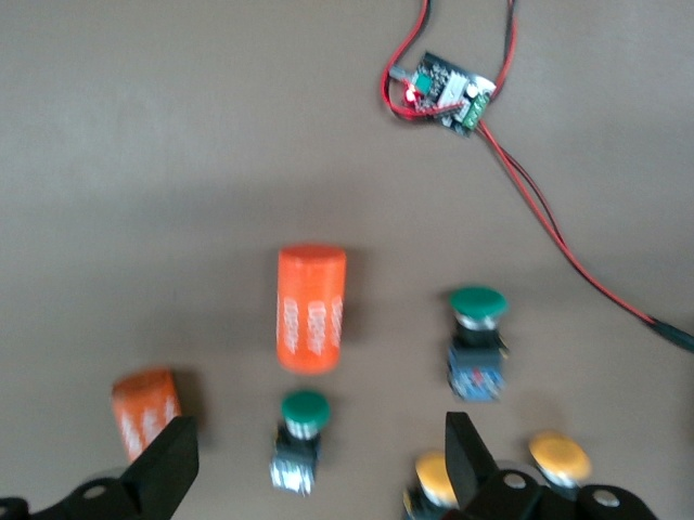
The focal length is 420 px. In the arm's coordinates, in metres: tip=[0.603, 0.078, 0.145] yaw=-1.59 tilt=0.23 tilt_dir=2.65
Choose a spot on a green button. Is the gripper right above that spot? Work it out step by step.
Green button: at (478, 302)
Where the gripper would land: (358, 286)
Offset right in the image ≈ 0.085 m
Offset up in the image ≈ -0.002 m
Image right, in the arm's axes = (cos(yaw), sin(yaw)) = (cos(-1.59), sin(-1.59)) = (-0.019, -1.000)
Image up, in the arm's axes = (-sin(yaw), cos(yaw)) = (1.000, -0.019)
Move = offset right · image right + offset up · image up = 0.085 · (-0.019, -1.000) + (-0.002) · (1.000, -0.019) = (-0.004, -0.085) m
Goal = tip + move = (0.603, 0.078) + (-0.004, -0.085) = (0.599, -0.007) m
Length of the move = √((-0.004)² + (-0.085)²) = 0.085 m
Lined up (within 0.02 m)? 0.085 ≥ 0.02, so no
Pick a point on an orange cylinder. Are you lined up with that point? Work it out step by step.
Orange cylinder: at (311, 268)
Where the gripper would land: (358, 286)
Offset right in the image ≈ -0.027 m
Offset up in the image ≈ 0.027 m
Image right, in the arm's axes = (cos(yaw), sin(yaw)) = (cos(-1.59), sin(-1.59)) = (-0.019, -1.000)
Image up, in the arm's axes = (-sin(yaw), cos(yaw)) = (1.000, -0.019)
Move = offset right · image right + offset up · image up = -0.027 · (-0.019, -1.000) + 0.027 · (1.000, -0.019) = (0.028, 0.026) m
Goal = tip + move = (0.603, 0.078) + (0.028, 0.026) = (0.631, 0.104) m
Length of the move = √(0.028² + 0.026²) = 0.038 m
Lined up (within 0.02 m)? 0.038 ≥ 0.02, so no
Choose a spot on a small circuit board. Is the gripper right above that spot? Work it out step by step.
Small circuit board: at (439, 83)
Where the gripper would land: (358, 286)
Offset right in the image ≈ 0.054 m
Offset up in the image ≈ 0.139 m
Image right, in the arm's axes = (cos(yaw), sin(yaw)) = (cos(-1.59), sin(-1.59)) = (-0.019, -1.000)
Image up, in the arm's axes = (-sin(yaw), cos(yaw)) = (1.000, -0.019)
Move = offset right · image right + offset up · image up = 0.054 · (-0.019, -1.000) + 0.139 · (1.000, -0.019) = (0.138, -0.057) m
Goal = tip + move = (0.603, 0.078) + (0.138, -0.057) = (0.741, 0.021) m
Length of the move = √(0.138² + (-0.057)²) = 0.149 m
Lined up (within 0.02 m)? 0.149 ≥ 0.02, so no
